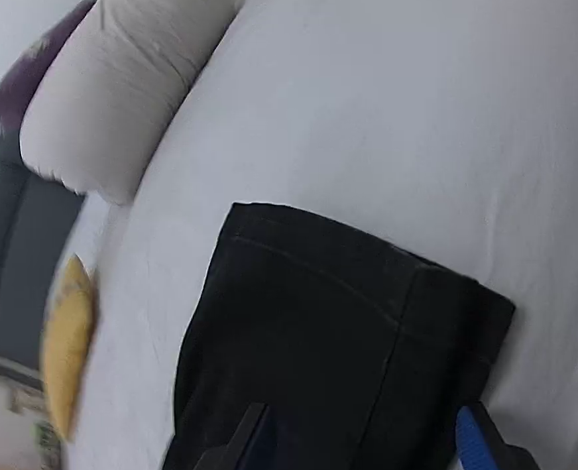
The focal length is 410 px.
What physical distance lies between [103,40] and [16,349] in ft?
5.64

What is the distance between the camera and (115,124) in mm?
1019

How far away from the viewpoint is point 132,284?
0.54 metres

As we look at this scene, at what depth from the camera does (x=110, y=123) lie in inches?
39.82

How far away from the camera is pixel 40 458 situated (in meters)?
1.83

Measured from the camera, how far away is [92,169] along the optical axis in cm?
103.0

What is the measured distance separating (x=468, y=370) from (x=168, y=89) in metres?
1.13

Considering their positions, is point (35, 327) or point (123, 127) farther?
point (35, 327)

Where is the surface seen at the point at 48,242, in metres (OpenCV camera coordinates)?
(-1.310, -0.013, 1.960)

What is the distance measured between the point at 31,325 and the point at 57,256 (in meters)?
0.40

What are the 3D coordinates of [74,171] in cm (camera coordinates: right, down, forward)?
(-58.9, -19.1, 101.2)

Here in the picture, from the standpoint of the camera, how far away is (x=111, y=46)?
98.1 centimetres

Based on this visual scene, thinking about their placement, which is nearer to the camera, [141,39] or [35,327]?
[141,39]

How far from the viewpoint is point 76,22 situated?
1.12 meters

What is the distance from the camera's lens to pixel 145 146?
1.08 meters

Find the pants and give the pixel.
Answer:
[333,349]

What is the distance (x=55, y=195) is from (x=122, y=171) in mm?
1215
